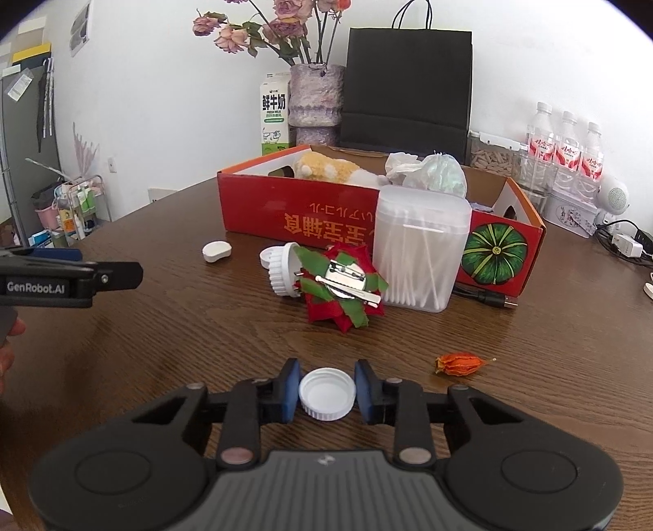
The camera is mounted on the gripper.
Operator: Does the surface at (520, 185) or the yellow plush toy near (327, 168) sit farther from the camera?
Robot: the surface at (520, 185)
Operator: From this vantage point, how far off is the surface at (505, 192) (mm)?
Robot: 356 mm
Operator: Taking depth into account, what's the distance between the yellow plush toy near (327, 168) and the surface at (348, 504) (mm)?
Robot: 375 mm
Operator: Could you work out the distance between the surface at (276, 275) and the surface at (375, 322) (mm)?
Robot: 79 mm
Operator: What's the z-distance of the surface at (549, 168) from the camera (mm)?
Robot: 410 mm
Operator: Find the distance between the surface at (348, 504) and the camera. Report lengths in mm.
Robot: 43 mm
